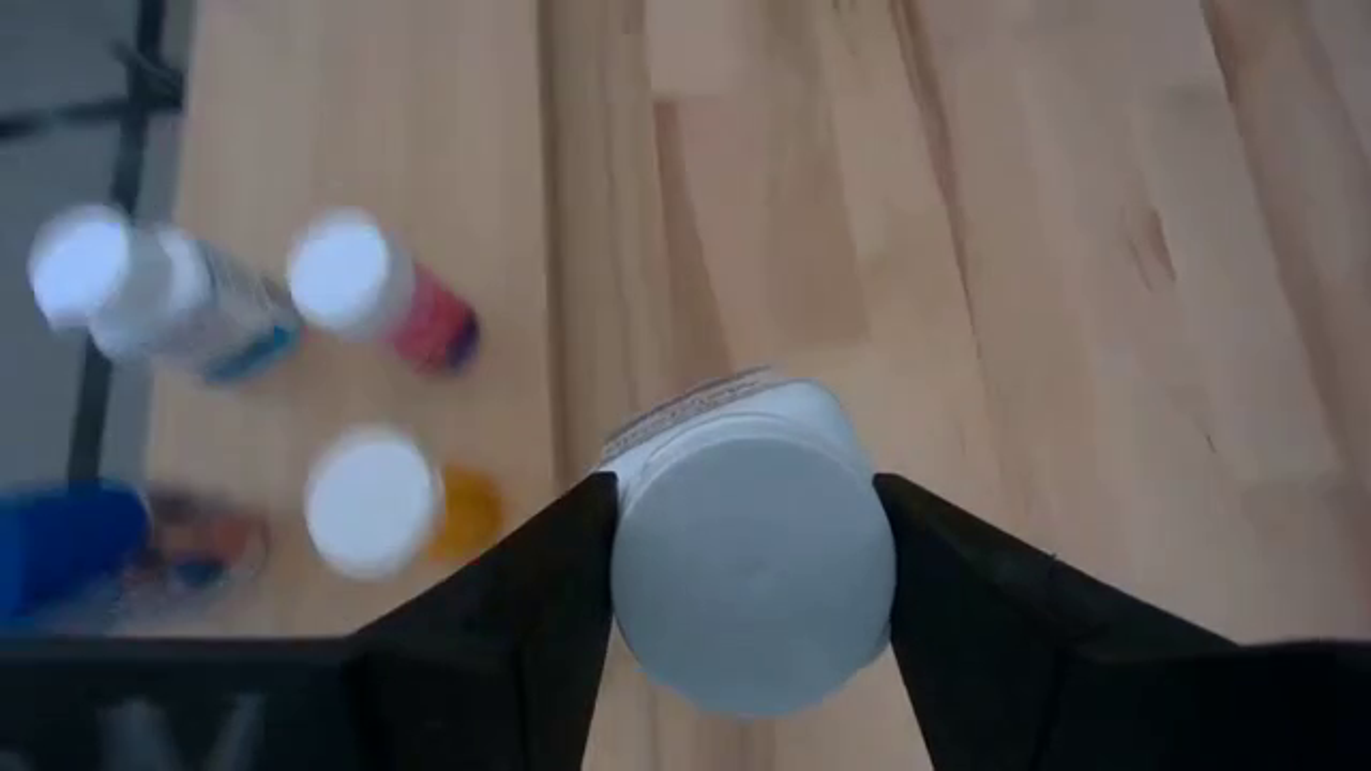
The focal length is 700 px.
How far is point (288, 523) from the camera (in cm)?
29.7
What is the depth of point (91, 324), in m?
0.247
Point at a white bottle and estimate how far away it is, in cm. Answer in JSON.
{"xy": [136, 281], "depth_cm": 24.7}
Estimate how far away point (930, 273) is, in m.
0.329
